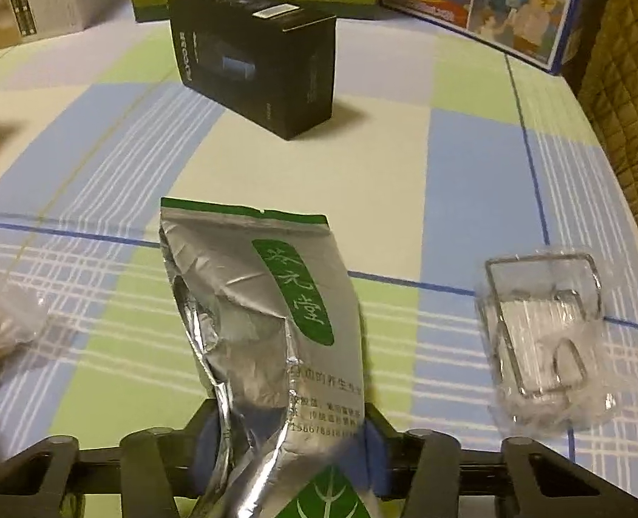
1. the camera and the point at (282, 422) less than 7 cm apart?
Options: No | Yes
No
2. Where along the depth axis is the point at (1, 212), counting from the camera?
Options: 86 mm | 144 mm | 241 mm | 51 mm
241 mm
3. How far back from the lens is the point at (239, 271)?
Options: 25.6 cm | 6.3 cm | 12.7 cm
12.7 cm
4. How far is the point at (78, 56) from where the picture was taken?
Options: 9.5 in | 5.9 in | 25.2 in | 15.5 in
15.5 in
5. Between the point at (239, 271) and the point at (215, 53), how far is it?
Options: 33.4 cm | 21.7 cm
21.7 cm
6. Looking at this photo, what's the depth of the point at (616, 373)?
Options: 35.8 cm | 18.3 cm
18.3 cm
